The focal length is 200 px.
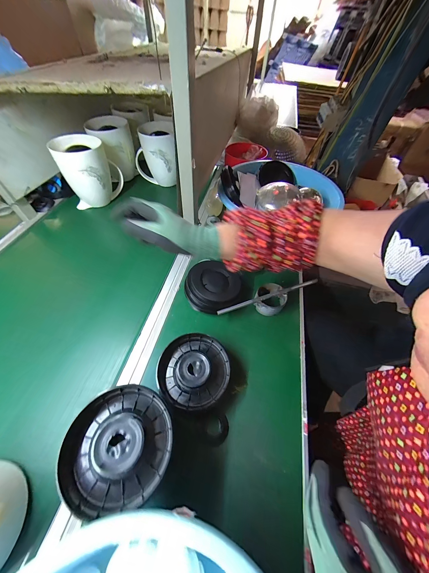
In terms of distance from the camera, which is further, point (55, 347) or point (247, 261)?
point (55, 347)

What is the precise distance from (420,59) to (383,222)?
499mm

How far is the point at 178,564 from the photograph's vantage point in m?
0.270

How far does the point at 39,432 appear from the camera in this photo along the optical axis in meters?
0.549

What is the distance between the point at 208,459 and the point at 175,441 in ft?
0.212

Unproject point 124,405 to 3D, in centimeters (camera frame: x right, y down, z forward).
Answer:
(-13.9, 18.4, 31.6)

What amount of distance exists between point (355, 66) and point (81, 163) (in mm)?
819

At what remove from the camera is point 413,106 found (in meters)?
0.699

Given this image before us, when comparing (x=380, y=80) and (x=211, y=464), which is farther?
(x=380, y=80)

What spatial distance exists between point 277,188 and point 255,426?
1.834 feet

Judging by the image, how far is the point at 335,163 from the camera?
788mm

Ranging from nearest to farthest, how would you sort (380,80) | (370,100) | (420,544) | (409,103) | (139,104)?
(420,544) → (380,80) → (370,100) → (409,103) → (139,104)

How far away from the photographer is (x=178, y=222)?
326 millimetres

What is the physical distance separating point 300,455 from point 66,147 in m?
1.042

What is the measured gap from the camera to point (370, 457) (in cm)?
40.0

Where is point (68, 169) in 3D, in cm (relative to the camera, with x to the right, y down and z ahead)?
(-46.2, -36.9, 64.8)

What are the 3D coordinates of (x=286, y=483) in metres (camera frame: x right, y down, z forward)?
(0.125, 0.338, 0.352)

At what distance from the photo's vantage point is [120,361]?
0.815 m

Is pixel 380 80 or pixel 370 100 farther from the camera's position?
pixel 370 100

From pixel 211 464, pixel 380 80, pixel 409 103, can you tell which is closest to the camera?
pixel 211 464

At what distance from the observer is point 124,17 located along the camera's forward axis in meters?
1.425

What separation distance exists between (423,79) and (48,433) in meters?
1.503

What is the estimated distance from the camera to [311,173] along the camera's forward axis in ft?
2.601
